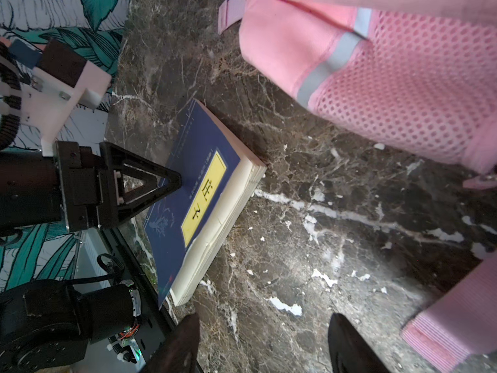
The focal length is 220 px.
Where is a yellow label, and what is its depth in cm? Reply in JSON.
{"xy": [215, 171], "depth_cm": 20.4}
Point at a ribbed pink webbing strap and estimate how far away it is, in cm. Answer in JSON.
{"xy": [439, 330], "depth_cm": 11.7}
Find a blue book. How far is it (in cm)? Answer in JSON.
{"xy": [191, 218], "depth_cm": 22.6}
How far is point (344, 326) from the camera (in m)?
0.083
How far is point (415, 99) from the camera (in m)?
0.097
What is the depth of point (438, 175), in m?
0.123
